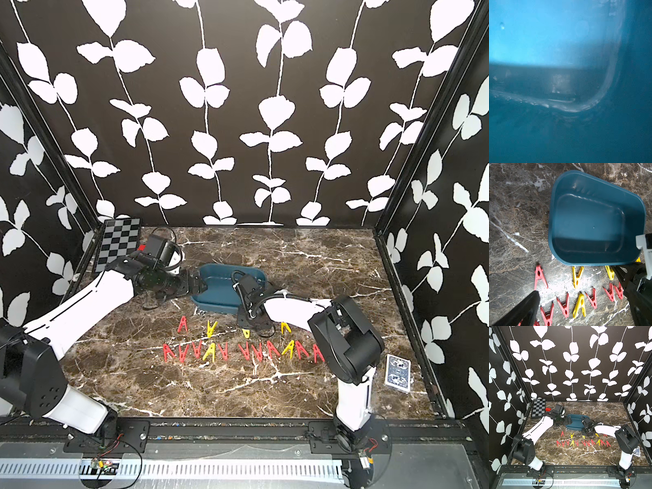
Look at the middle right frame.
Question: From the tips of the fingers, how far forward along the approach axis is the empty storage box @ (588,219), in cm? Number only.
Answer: 18.6

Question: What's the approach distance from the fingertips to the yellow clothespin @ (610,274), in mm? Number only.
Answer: 148

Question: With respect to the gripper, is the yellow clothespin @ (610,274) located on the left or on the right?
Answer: right

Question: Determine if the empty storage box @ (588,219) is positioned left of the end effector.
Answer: No.

